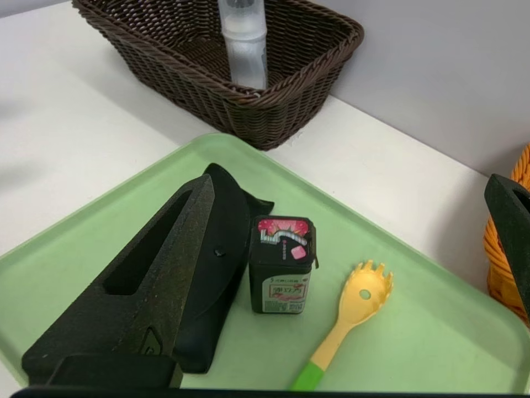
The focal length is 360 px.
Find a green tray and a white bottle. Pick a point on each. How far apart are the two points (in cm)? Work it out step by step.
Green tray: pixel (445, 343), depth ≈ 28.7 cm
White bottle: pixel (244, 29), depth ≈ 31.0 cm
Gap across the image ≈ 31.2 cm
Depth gap = 31.0 - 28.7 = 2.3 cm
Distance = sqrt(gap across the image^2 + depth gap^2) = sqrt(31.2^2 + 2.3^2) = 31.3 cm
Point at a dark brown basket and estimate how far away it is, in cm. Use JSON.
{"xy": [163, 32], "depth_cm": 49.0}
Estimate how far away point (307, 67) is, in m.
0.343
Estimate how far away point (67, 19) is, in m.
0.559
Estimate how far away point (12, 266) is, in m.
0.288
